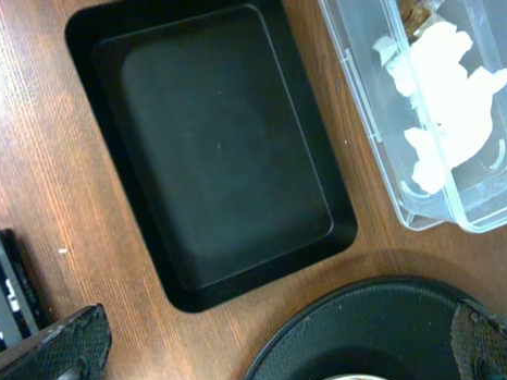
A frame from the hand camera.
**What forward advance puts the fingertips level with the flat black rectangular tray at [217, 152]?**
25.9 cm from the fingertips.

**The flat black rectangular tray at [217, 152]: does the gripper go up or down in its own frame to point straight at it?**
It's down in the gripper's frame.

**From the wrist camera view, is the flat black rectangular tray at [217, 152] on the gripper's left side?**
yes

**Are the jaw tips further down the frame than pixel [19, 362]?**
No.

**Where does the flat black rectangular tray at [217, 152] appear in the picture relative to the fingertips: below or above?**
In the picture, the flat black rectangular tray at [217, 152] is above the fingertips.

